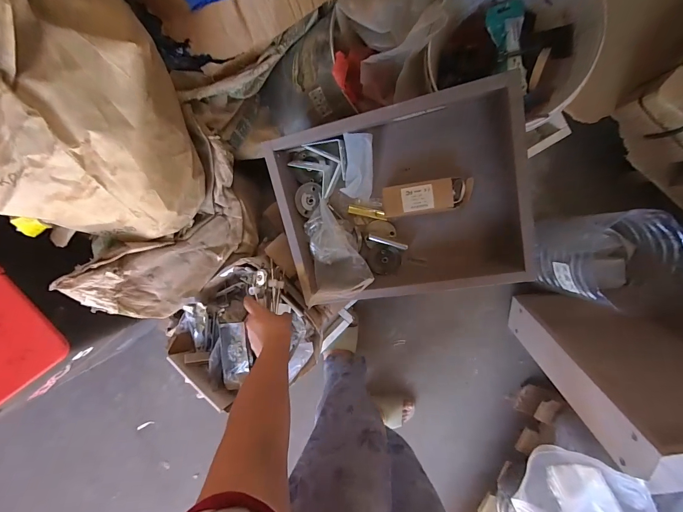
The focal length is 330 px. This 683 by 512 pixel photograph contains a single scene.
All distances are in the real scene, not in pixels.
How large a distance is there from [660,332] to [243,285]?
3.494ft

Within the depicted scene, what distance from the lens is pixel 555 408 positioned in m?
0.947

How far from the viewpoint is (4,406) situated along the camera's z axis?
600 millimetres

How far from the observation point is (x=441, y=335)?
112.4 centimetres

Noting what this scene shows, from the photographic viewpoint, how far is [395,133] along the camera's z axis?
56.1 cm

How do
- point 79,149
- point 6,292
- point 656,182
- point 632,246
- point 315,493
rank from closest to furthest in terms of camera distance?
point 79,149 → point 315,493 → point 6,292 → point 632,246 → point 656,182

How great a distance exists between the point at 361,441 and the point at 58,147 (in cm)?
62.9

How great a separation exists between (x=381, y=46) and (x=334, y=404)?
697mm

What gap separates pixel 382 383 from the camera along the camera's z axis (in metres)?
1.080

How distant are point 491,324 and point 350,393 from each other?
58.8cm

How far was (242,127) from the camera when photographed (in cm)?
68.6

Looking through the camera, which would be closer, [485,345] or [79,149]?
[79,149]

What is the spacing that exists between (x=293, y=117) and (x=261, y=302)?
0.401 meters

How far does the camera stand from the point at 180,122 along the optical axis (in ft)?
1.710

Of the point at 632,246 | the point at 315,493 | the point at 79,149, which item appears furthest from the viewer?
the point at 632,246

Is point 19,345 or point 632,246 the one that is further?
point 632,246

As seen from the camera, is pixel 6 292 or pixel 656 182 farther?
pixel 656 182

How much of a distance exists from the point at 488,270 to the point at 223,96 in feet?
1.862

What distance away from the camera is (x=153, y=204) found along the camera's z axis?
52.7 centimetres

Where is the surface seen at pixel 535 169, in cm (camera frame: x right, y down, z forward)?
(62.2, -27.8, 106.5)

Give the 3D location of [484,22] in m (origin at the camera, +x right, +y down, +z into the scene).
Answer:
(0.262, -0.428, 0.607)

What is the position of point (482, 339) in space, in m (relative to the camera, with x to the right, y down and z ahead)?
(0.465, 0.274, 1.096)

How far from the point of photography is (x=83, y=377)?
3.460ft
